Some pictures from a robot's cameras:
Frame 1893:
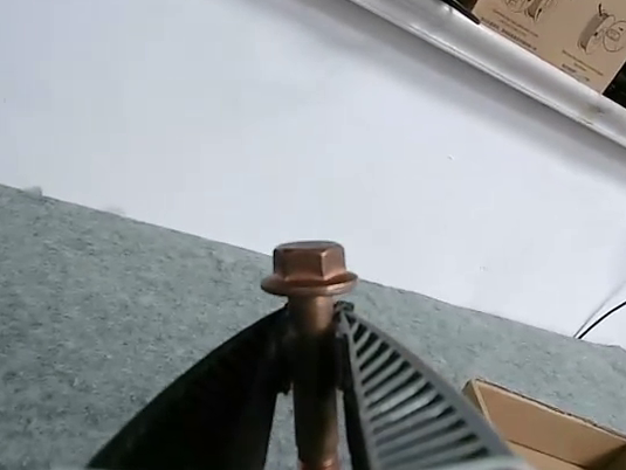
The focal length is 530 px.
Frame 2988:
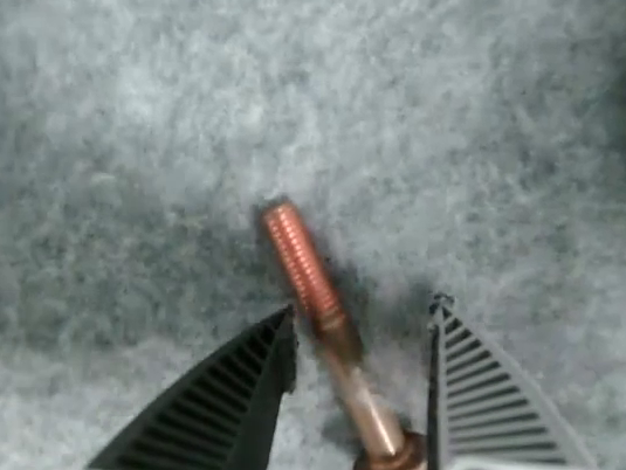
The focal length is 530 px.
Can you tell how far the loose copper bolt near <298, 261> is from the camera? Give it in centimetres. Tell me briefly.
Estimated at 12.5 cm.
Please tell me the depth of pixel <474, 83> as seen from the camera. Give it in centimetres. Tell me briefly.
About 12.3 cm.
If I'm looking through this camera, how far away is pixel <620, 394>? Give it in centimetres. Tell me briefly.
About 13.1 cm from the camera.
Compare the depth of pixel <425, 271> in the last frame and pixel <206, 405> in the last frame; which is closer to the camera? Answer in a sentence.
Pixel <206, 405> in the last frame is closer to the camera.
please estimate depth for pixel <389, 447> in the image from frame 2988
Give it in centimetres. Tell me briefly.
12.9 cm, roughly.
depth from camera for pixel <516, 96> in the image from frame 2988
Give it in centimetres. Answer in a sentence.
It's about 12.3 cm away.
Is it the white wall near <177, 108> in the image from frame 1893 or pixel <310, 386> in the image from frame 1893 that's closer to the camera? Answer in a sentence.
It's pixel <310, 386> in the image from frame 1893.
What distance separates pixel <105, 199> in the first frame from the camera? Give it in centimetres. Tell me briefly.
Roughly 44.7 cm from the viewpoint.
